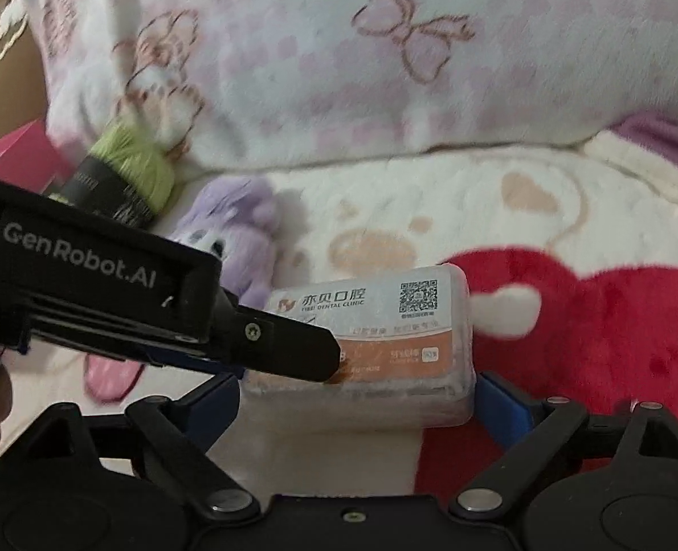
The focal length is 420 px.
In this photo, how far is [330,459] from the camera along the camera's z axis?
0.525ft

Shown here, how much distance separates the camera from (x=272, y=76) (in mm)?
270

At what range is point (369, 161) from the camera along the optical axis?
279mm

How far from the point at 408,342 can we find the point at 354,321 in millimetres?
20

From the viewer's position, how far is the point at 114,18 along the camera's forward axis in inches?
11.30

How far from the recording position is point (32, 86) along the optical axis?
42.4cm

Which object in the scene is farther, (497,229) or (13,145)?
(13,145)

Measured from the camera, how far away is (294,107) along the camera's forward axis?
27.5 cm

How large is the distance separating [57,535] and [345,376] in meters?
0.102

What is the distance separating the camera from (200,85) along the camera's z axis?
0.949ft

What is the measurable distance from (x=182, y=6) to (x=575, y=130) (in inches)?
12.26

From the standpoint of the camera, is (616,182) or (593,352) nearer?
(593,352)

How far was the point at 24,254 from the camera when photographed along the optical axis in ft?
0.214

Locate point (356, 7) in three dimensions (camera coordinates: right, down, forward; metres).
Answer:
(0.010, -0.169, 0.231)

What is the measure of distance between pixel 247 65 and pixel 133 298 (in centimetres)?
25.0

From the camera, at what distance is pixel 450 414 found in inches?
5.17

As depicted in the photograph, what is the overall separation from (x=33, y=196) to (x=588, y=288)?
8.10 inches

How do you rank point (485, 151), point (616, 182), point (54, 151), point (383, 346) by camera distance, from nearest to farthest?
point (383, 346) → point (616, 182) → point (485, 151) → point (54, 151)

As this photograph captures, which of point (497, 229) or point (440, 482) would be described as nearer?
point (440, 482)

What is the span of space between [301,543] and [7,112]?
69.5 cm

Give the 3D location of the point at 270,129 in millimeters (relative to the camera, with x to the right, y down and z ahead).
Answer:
(-49, -104, 289)

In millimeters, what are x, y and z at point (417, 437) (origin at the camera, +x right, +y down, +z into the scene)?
(31, 63, 156)

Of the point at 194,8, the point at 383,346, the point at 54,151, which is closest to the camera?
the point at 383,346
